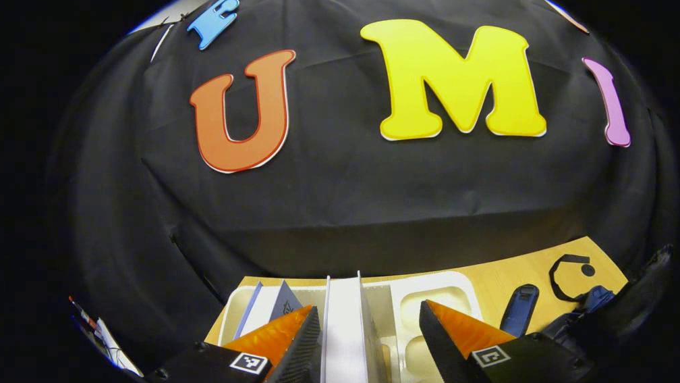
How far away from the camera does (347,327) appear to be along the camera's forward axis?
13.2cm

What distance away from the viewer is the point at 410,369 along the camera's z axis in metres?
0.134

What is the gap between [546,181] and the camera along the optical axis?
282 millimetres

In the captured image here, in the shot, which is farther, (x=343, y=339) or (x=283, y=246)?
(x=283, y=246)

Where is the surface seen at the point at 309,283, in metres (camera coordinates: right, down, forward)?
(-0.082, 0.259, 0.489)

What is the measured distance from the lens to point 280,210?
0.442m

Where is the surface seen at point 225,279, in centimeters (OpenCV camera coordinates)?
(-41.7, 32.9, 61.3)

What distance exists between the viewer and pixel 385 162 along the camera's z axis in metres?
0.372

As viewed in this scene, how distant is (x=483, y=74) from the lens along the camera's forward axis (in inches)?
10.35

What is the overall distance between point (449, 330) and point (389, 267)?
0.384 meters

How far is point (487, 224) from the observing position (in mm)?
352

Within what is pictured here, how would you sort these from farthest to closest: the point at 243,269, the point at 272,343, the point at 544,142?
the point at 243,269, the point at 544,142, the point at 272,343

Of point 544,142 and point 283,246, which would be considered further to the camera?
point 283,246

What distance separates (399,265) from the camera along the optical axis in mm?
438

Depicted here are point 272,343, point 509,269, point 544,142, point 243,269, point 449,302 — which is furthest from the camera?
point 243,269

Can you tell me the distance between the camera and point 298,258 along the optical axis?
1.572 ft

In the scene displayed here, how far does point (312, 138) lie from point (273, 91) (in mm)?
145

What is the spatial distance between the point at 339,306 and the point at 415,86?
37.9 cm

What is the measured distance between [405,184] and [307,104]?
252mm

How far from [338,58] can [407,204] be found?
1.137ft

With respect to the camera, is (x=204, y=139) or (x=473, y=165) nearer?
(x=473, y=165)

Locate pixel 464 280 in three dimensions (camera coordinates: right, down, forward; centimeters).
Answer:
(14.9, 12.1, 20.4)

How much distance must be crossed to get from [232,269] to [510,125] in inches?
33.46
